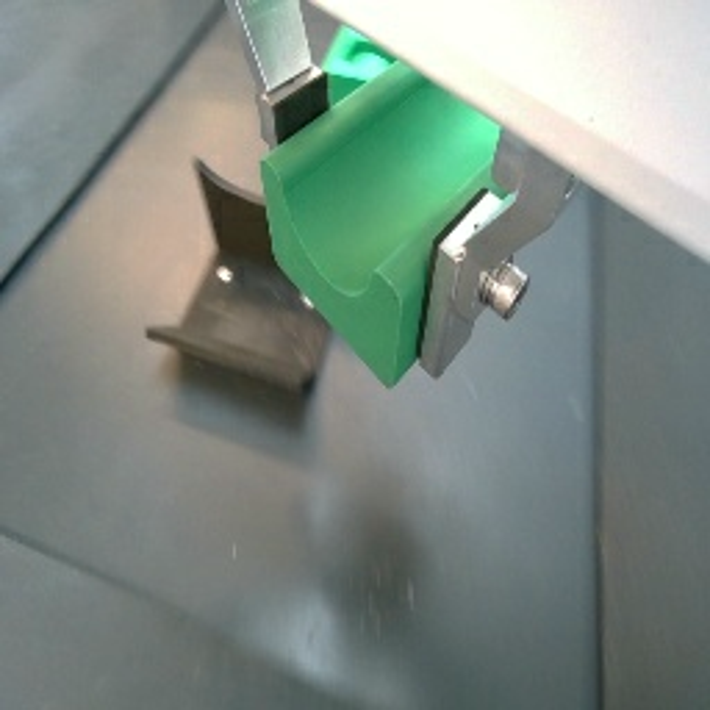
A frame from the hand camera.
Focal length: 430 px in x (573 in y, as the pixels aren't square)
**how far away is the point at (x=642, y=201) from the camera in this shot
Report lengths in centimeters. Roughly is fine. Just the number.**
6

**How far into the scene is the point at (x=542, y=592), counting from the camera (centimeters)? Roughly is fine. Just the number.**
26

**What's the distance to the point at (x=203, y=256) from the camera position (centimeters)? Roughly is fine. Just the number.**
39

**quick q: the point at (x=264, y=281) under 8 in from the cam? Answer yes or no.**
no

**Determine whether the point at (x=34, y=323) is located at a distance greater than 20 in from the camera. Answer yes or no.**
no

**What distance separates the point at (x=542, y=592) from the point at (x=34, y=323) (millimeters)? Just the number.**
419

